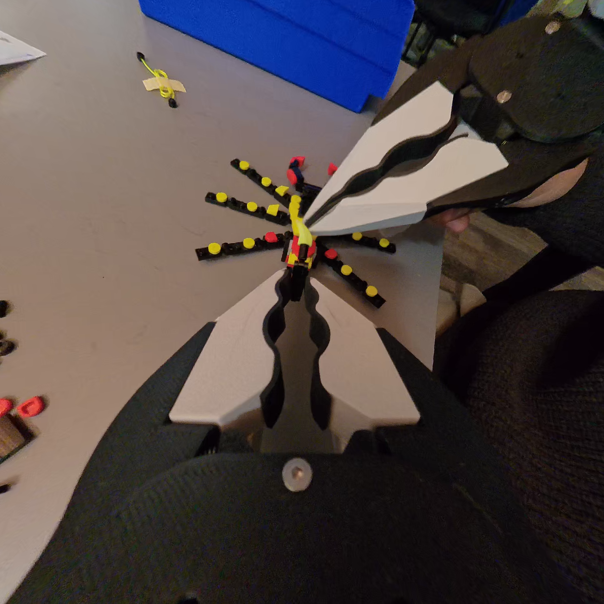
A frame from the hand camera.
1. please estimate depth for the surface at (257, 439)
Approx. 5.5 in.
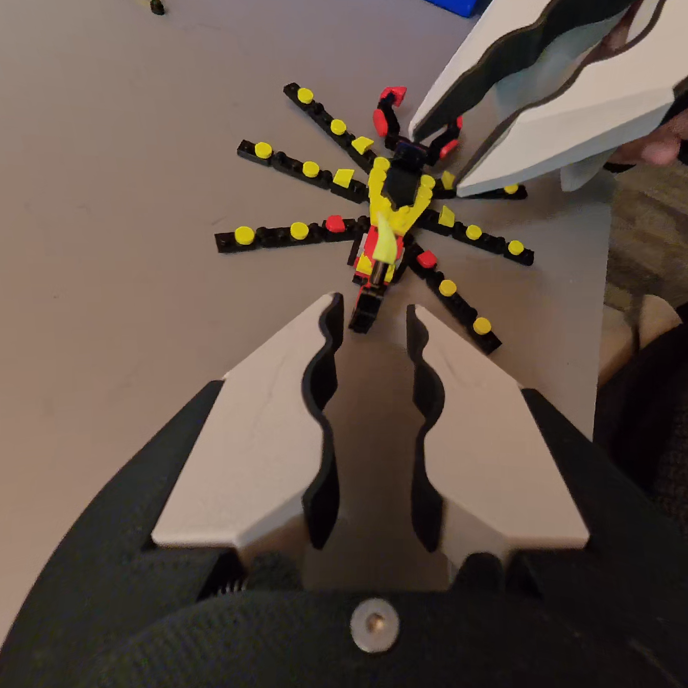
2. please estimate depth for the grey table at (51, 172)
Approx. 7.4 in.
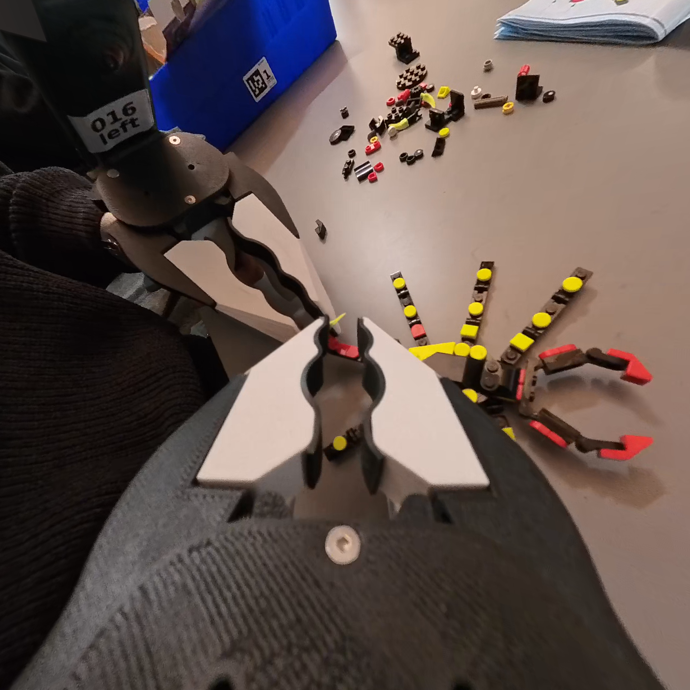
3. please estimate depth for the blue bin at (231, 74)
Approx. 14.3 in.
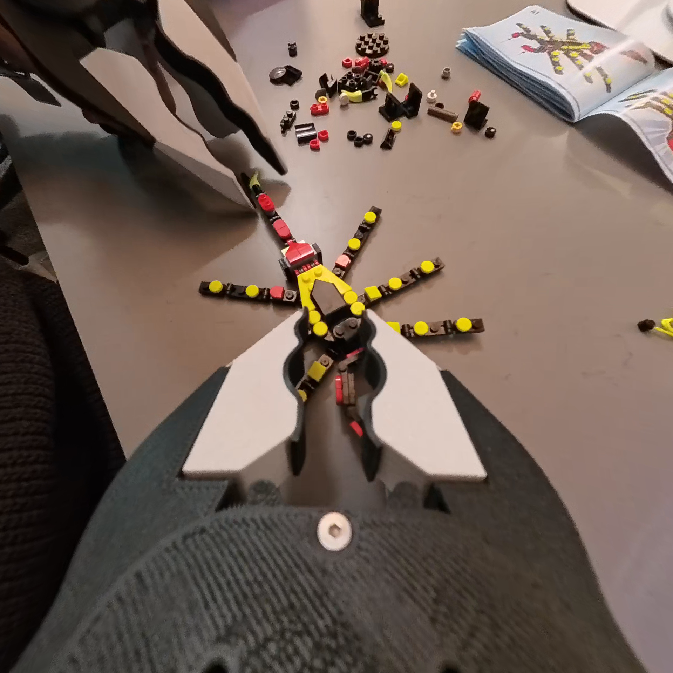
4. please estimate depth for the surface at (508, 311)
Approx. 7.0 in.
